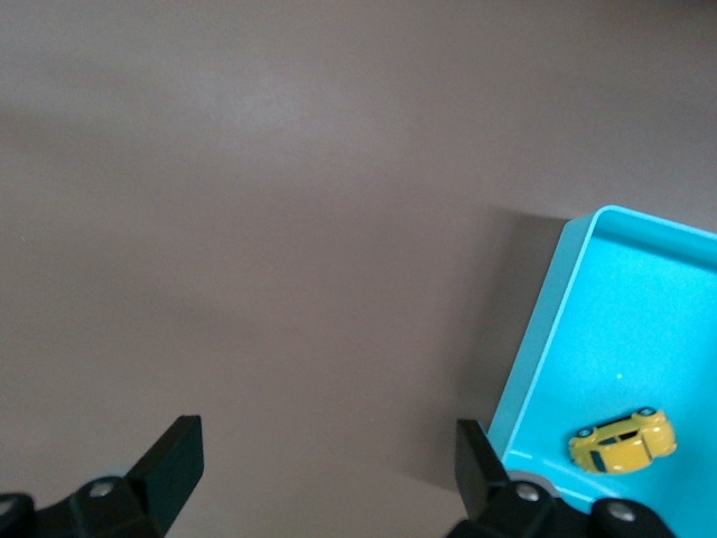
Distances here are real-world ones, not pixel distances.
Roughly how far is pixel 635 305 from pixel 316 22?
461 mm

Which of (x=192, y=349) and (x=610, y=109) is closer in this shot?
(x=610, y=109)

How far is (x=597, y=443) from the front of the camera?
0.46m

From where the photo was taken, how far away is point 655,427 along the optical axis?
44.7 centimetres

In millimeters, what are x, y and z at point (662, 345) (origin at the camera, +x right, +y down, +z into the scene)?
(323, 80, 460)

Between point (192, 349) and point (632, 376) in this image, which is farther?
point (192, 349)

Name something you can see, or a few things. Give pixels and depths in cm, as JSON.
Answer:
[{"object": "car", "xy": [624, 438], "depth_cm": 44.9}]

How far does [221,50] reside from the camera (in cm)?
48.8

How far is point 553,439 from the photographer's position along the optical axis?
1.603ft

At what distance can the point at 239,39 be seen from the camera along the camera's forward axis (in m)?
0.48

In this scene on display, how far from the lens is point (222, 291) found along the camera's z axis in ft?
1.71

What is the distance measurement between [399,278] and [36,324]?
47.5 cm

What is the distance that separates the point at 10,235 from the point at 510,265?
61.7 cm

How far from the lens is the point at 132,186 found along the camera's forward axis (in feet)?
1.71

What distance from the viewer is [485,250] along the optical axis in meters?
0.47

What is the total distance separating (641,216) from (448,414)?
0.29m

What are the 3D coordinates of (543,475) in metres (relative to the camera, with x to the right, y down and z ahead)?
(0.210, 0.236, 0.495)
